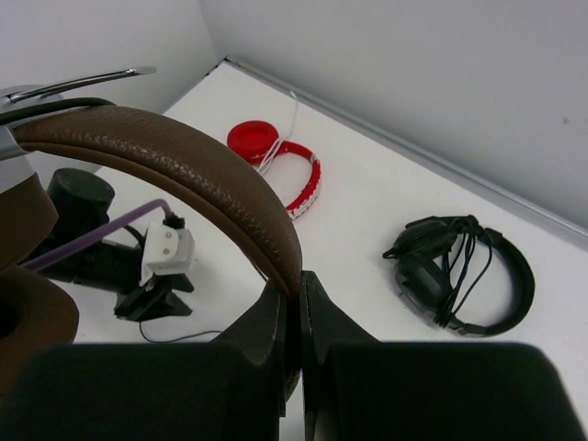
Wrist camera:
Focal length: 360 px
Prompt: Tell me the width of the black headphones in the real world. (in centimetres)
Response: It measures about 18.8 cm.

